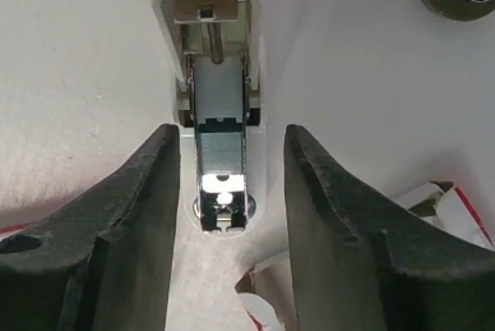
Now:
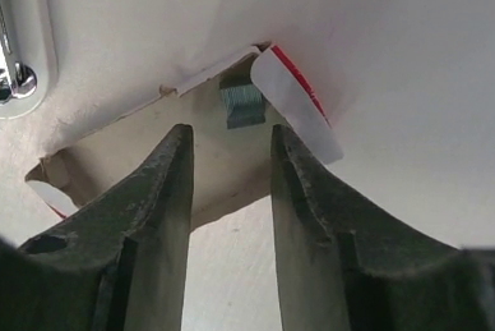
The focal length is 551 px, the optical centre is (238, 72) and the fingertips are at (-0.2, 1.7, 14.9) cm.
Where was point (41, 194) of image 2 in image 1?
[245, 304]
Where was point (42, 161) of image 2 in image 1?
[251, 275]
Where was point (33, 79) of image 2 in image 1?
[253, 206]
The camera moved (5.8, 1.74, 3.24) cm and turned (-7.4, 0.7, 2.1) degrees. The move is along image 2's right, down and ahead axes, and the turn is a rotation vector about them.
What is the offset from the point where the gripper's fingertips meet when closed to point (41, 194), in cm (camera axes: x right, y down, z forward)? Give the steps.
In image 1: (245, 304)
Lens distortion: small
Without the rotation = (245, 304) rotated by (7.4, -0.7, -2.1) degrees = (245, 224)
Parallax in x = 245 - 41 = 204 px
Pixels from centre = 245 - 238 = 7 px
Depth = (focal length * move right - pixels from centre * move ahead) / parallax = (551 * 5.8 - 7 * 3.24) / 204 = (3195.8 - 22.68) / 204 = 3173.12 / 204 = 15.6 cm
Right of the camera = (x - centre x) * depth / focal length = (41 - 238) * 15.6 / 551 = -5.6 cm
Down from the camera = (y - centre y) * depth / focal length = (194 - 72) * 15.6 / 551 = 3.5 cm
Offset = (right, down, depth) - fingertips = (-5.6, 3.5, 15.6) - (-0.2, 1.7, 14.9) = (-5.4, 1.8, 0.7) cm
If I closed now, would that point be between the fingertips? no
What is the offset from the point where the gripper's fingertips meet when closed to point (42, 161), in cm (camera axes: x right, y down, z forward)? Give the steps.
In image 1: (251, 275)
Lens distortion: small
Without the rotation = (251, 275) rotated by (7.4, -0.7, -2.1) degrees = (250, 197)
Parallax in x = 250 - 42 = 208 px
Pixels from centre = 250 - 238 = 12 px
Depth = (focal length * move right - pixels from centre * move ahead) / parallax = (551 * 5.8 - 12 * 3.24) / 208 = (3195.8 - 38.88) / 208 = 3156.92 / 208 = 15.2 cm
Right of the camera = (x - centre x) * depth / focal length = (42 - 238) * 15.2 / 551 = -5.4 cm
Down from the camera = (y - centre y) * depth / focal length = (161 - 72) * 15.2 / 551 = 2.5 cm
Offset = (right, down, depth) - fingertips = (-5.4, 2.5, 15.2) - (-0.2, 1.7, 14.9) = (-5.2, 0.8, 0.3) cm
If I closed now, would that point be between the fingertips? no
